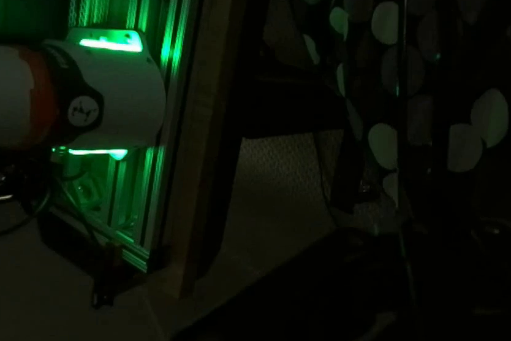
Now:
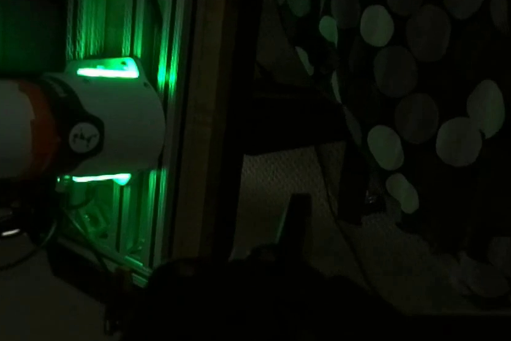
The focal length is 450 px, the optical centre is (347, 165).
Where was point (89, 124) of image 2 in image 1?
[89, 98]
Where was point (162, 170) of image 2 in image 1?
[159, 149]
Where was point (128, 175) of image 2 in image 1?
[124, 151]
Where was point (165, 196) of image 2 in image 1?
[161, 175]
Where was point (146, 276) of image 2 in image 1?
[137, 254]
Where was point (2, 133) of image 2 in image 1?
[0, 101]
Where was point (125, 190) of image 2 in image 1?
[120, 165]
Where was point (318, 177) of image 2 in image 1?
[313, 162]
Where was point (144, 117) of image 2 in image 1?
[145, 93]
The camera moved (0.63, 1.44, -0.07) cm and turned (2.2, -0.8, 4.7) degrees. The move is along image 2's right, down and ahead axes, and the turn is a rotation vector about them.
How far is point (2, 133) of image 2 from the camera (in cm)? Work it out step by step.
Same point in image 1: (0, 101)
Lens distortion: small
Without the rotation = (0, 101) rotated by (-2.2, 0.8, -4.7) degrees = (8, 147)
Parallax in y = 147 - 133 = 14 px
Pixels from centre = 147 - 165 = -18 px
Depth = (focal length · move down - pixels from centre · move ahead) / parallax = (450 · 1.44 - (-18) · (-0.07)) / 14 = (648 - 1.26) / 14 = 646.74 / 14 = 46.2 cm
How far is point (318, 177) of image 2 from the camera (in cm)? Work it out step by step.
Same point in image 1: (313, 162)
Lens distortion: small
Without the rotation = (313, 162) rotated by (-2.2, 0.8, -4.7) degrees = (320, 182)
Parallax in y = 182 - 177 = 5 px, too small to triangulate
Depth ≈ 142.1 cm
